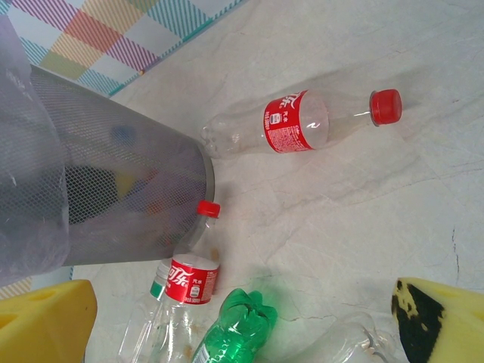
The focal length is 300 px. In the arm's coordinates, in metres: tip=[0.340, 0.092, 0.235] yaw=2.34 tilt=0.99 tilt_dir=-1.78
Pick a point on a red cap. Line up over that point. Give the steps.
Red cap: pixel (386, 102)
Where the gripper would land: (410, 281)
Error right in the picture: about 0.015 m (measured parallel to the ground, though from here the point appears left of the landing spot)
Error up in the picture: about 0.147 m
Picture right, in the arm's axes = (cos(yaw), sin(yaw)) = (cos(2.34), sin(2.34)) = (-0.696, 0.718)
Picture up, in the arm's axes = (-sin(yaw), cos(yaw)) = (-0.718, -0.696)
Move = error right * picture right + error up * picture up = 0.015 * (-0.696, 0.718) + 0.147 * (-0.718, -0.696) = (-0.116, -0.092) m
Goal = tip + move = (0.340, 0.092) + (-0.116, -0.092) = (0.224, 0.000) m
Length of the move = sqrt((-0.116)^2 + (-0.092)^2) = 0.148 m
Lined up to begin with (within 0.02 m)? 0.148 >= 0.02, so no
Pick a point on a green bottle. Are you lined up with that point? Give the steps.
Green bottle: pixel (243, 328)
Where the gripper would land: (410, 281)
Error right in the picture: about -0.153 m
Error up in the picture: about -0.046 m
Picture right, in the arm's axes = (cos(yaw), sin(yaw)) = (cos(2.34), sin(2.34)) = (-0.696, 0.718)
Picture up, in the arm's axes = (-sin(yaw), cos(yaw)) = (-0.718, -0.696)
Move = error right * picture right + error up * picture up = -0.153 * (-0.696, 0.718) + (-0.046) * (-0.718, -0.696) = (0.140, -0.078) m
Goal = tip + move = (0.340, 0.092) + (0.140, -0.078) = (0.480, 0.014) m
Length of the move = sqrt(0.140^2 + (-0.078)^2) = 0.160 m
Lined up (within 0.02 m)? 0.160 >= 0.02, so no
